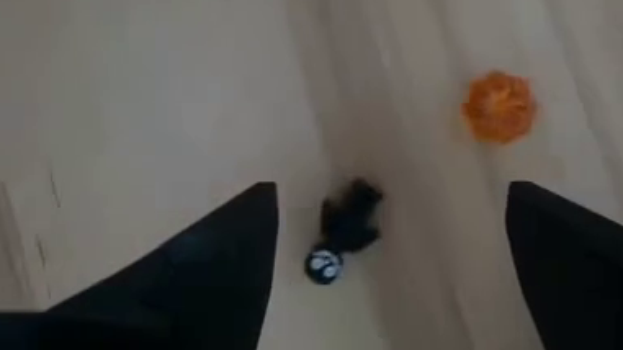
In this picture, the black trinket at [342, 236] is positioned, with respect to the orange trinket at [499, 108], to the left.
the on-screen vertical direction for getting the orange trinket at [499, 108] to the black trinket at [342, 236] is down
